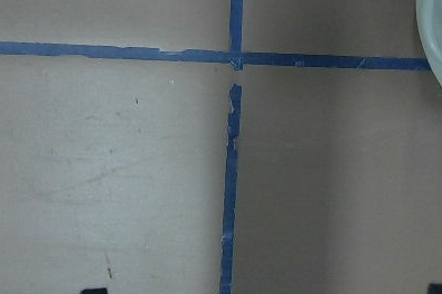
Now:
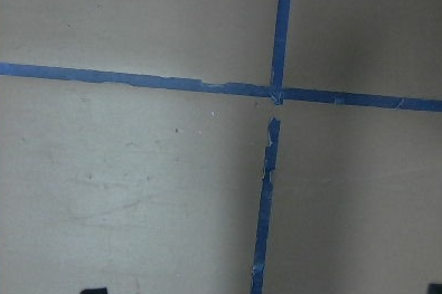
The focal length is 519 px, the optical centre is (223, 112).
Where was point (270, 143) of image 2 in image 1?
[232, 110]
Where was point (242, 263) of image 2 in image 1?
[211, 232]
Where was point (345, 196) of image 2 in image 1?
[311, 160]
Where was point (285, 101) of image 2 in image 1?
[245, 66]
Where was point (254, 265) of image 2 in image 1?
[223, 234]
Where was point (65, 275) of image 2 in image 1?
[33, 253]
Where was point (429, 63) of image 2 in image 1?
[388, 20]
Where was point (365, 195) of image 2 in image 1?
[331, 158]
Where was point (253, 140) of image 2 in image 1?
[215, 107]
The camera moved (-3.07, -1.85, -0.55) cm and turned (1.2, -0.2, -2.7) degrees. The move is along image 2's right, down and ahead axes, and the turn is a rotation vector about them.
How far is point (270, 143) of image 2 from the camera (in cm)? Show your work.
Same point in image 1: (232, 110)
Lens distortion: small
Corrected for the turn = (232, 110) rotated by (-1.2, 0.2, 2.7) degrees = (234, 121)
Disparity in x = 234 − 270 = -36 px
Pixels from centre = 234 − 223 = 11 px
Depth = (focal length × move right − pixels from centre × move ahead) ÷ disparity = (519 × (-3.07) − 11 × (-0.55)) ÷ (-36) = (-1593.33 − (-6.05)) ÷ (-36) = -1587.28 ÷ (-36) = 44.1 cm
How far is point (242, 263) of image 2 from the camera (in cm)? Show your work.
Same point in image 1: (211, 232)
Lens distortion: small
Corrected for the turn = (211, 232) rotated by (-1.2, 0.2, 2.7) degrees = (207, 243)
Disparity in x = 207 − 242 = -35 px
Pixels from centre = 207 − 223 = -16 px
Depth = (focal length × move right − pixels from centre × move ahead) ÷ disparity = (519 × (-3.07) − (-16) × (-0.55)) ÷ (-35) = (-1593.33 − 8.8) ÷ (-35) = -1602.13 ÷ (-35) = 45.8 cm
